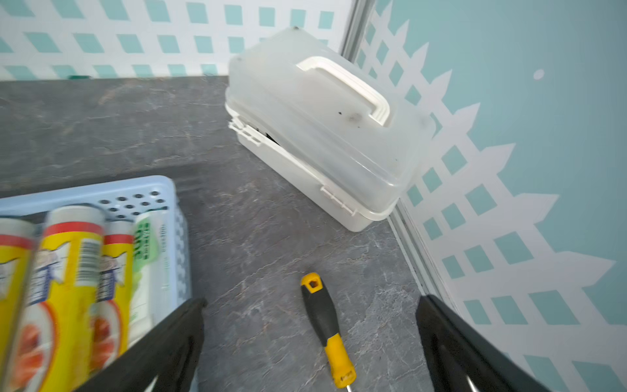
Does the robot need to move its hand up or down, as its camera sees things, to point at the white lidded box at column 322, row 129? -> Up.
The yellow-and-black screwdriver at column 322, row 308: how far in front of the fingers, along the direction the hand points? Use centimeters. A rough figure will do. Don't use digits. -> Ten centimetres.
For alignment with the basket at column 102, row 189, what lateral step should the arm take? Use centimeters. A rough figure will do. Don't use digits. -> Left twenty-one centimetres.
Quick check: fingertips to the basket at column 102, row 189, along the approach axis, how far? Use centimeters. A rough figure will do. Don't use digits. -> Thirteen centimetres.
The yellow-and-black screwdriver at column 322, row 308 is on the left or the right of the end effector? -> Right.
